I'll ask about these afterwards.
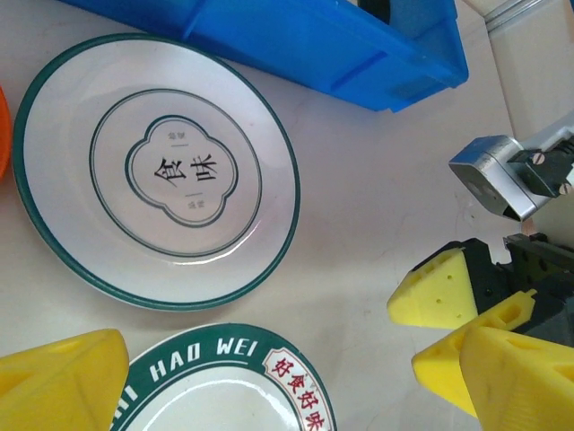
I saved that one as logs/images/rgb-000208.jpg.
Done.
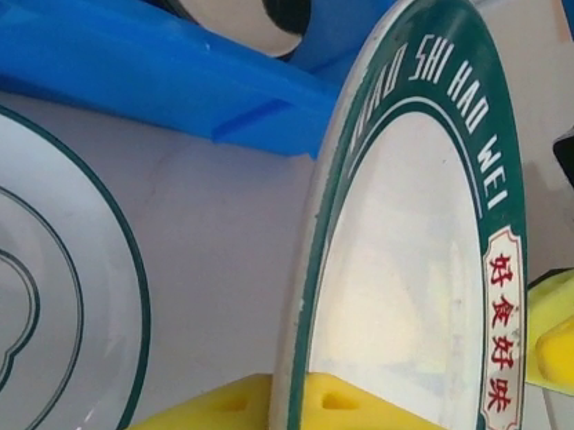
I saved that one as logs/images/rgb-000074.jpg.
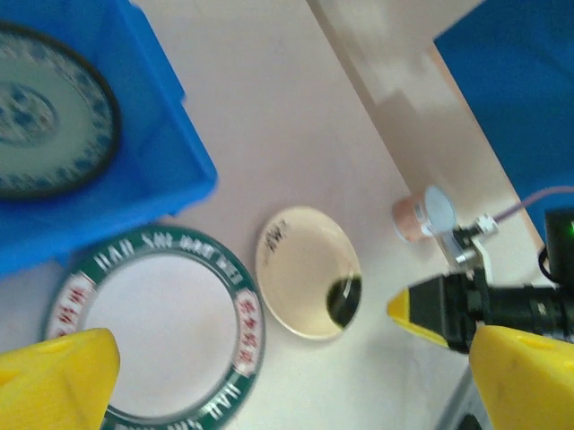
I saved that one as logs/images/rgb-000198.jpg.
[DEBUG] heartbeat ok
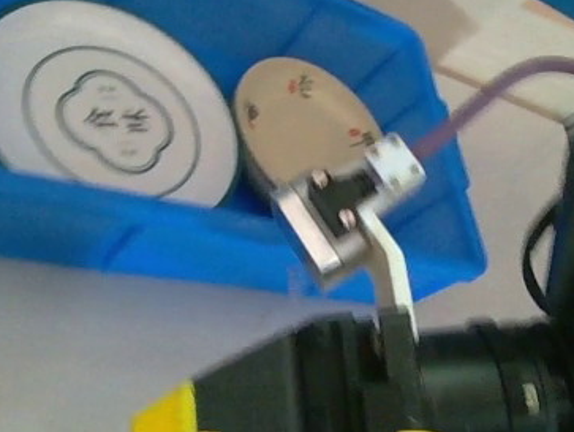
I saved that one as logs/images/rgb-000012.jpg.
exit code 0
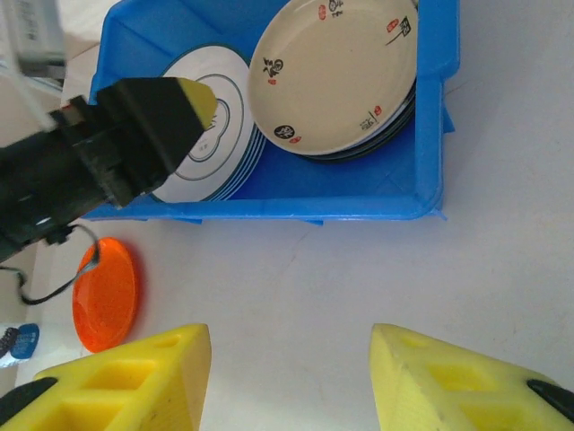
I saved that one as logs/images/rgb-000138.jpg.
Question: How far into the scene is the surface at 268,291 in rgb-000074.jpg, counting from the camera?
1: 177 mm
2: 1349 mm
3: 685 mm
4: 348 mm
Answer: 4: 348 mm

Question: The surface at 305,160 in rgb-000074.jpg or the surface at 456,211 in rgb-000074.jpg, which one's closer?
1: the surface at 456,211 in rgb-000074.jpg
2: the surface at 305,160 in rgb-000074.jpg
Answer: 1: the surface at 456,211 in rgb-000074.jpg

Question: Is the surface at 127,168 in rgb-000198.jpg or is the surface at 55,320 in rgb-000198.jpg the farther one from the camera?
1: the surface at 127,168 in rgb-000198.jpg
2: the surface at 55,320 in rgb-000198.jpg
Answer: 1: the surface at 127,168 in rgb-000198.jpg

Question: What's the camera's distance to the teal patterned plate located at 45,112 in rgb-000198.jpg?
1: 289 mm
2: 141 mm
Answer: 1: 289 mm

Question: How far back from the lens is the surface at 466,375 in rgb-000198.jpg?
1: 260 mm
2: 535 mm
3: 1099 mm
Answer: 2: 535 mm

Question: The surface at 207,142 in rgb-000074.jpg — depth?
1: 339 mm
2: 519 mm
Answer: 1: 339 mm

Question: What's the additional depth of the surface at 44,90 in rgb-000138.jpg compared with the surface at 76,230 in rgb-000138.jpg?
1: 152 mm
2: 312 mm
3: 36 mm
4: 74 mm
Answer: 1: 152 mm

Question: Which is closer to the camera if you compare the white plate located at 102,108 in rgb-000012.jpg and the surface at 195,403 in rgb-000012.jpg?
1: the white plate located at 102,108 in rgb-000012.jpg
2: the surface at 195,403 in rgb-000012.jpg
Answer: 2: the surface at 195,403 in rgb-000012.jpg

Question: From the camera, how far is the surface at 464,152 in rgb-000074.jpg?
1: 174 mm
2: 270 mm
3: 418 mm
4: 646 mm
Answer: 1: 174 mm

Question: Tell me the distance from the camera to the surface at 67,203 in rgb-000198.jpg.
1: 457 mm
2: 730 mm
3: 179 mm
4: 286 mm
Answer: 4: 286 mm

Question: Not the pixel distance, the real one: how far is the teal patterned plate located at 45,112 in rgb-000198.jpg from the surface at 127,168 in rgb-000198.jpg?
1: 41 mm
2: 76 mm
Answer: 2: 76 mm

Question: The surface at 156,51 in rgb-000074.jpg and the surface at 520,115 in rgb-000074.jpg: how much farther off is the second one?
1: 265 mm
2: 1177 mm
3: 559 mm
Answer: 3: 559 mm

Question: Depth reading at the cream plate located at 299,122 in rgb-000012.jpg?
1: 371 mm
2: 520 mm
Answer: 2: 520 mm

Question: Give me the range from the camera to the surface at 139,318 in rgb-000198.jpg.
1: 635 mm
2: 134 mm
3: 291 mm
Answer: 3: 291 mm

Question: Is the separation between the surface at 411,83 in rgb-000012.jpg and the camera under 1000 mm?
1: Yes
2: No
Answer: 1: Yes

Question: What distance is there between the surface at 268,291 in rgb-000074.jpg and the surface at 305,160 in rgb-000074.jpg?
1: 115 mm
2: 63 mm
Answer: 1: 115 mm

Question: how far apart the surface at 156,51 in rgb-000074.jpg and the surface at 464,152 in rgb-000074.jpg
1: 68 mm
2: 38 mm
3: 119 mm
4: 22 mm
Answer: 3: 119 mm

